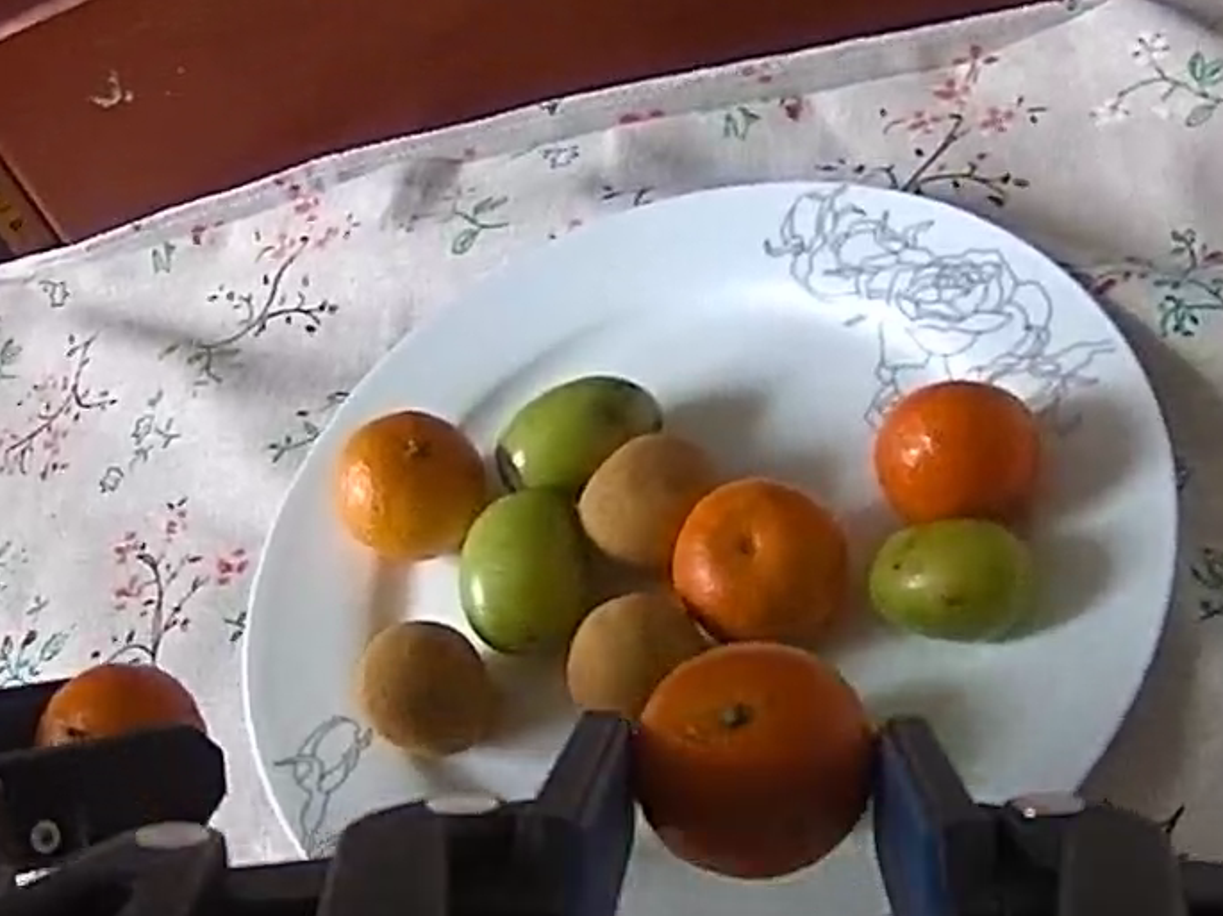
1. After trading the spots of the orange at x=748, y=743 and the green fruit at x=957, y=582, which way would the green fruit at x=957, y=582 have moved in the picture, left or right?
left
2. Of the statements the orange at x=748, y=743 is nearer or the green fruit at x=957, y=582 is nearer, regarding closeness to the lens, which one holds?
the orange is nearer
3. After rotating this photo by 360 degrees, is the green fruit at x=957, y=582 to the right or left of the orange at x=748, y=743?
right
